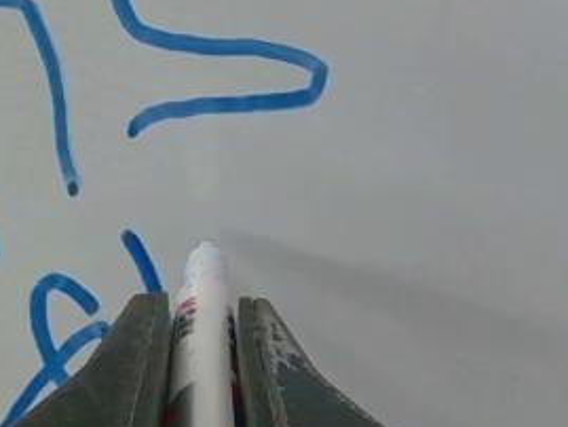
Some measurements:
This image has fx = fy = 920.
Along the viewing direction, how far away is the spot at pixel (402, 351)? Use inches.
8.3 inches

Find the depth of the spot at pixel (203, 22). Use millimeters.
184 millimeters

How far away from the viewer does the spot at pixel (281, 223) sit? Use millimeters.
199 millimeters

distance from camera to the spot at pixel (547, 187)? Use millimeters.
200 millimeters

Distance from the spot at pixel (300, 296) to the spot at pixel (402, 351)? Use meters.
0.027 meters

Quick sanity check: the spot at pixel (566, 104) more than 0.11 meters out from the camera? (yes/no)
yes

